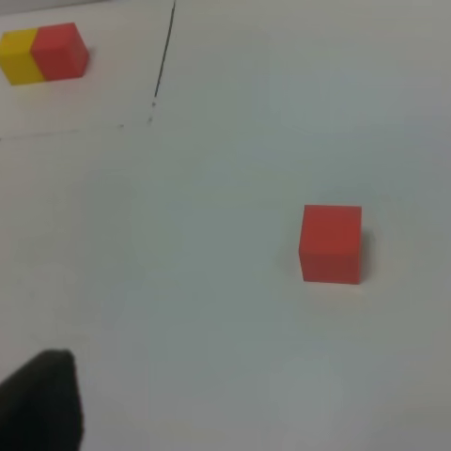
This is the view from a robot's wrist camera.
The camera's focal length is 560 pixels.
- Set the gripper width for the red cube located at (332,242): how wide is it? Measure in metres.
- It's about 0.040 metres across.
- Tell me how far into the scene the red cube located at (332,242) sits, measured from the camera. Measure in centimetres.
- About 37.1 centimetres.
